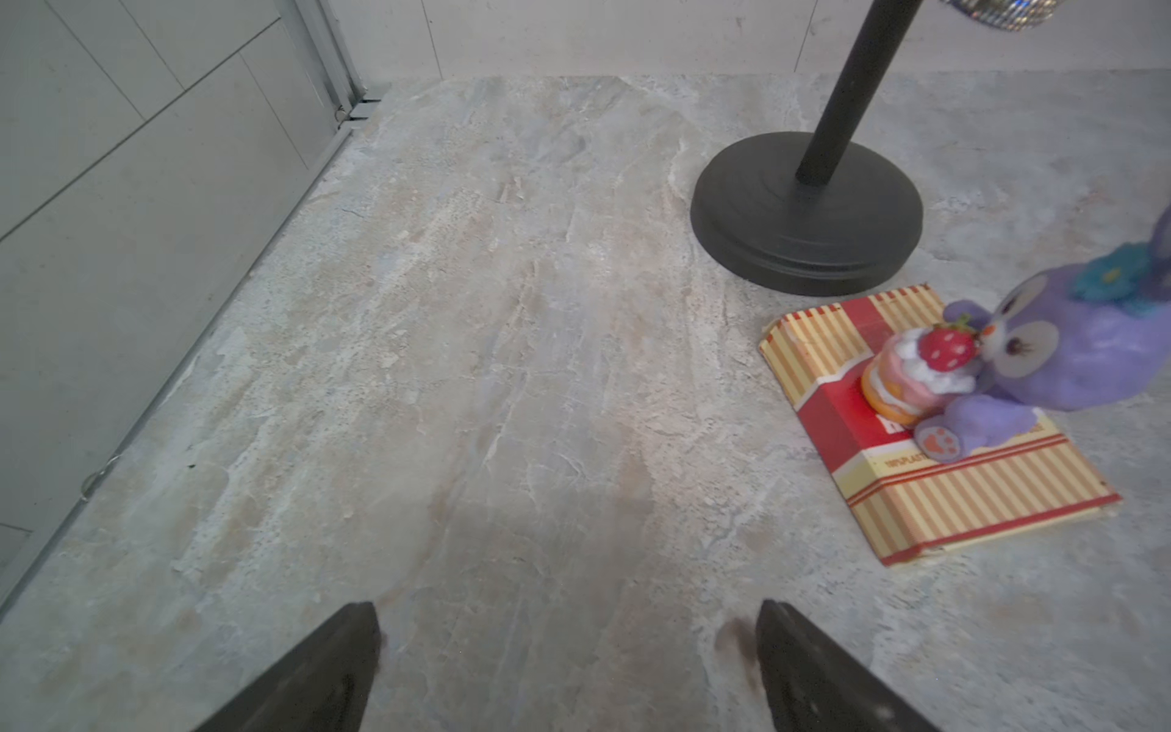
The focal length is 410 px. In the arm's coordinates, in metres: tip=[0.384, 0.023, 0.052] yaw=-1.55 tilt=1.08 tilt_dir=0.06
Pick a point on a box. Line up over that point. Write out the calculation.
Box: pixel (924, 507)
Going straight down, the gripper lands at: (583, 626)
Gap right in the image ~ 0.109 m
Gap up in the image ~ 0.029 m
Image right, in the arm's axes = (cos(yaw), sin(yaw)) = (cos(-1.55), sin(-1.55)) = (0.021, -1.000)
Image up, in the arm's axes = (-sin(yaw), cos(yaw)) = (1.000, 0.021)
Move = gap right * image right + gap up * image up = 0.109 * (0.021, -1.000) + 0.029 * (1.000, 0.021) = (0.031, -0.108) m
Goal = tip + move = (0.384, 0.023) + (0.031, -0.108) = (0.415, -0.085) m
Distance to move = sqrt(0.031**2 + (-0.108)**2) = 0.112 m
Already lined up (within 0.02 m)? 0.112 >= 0.02, so no
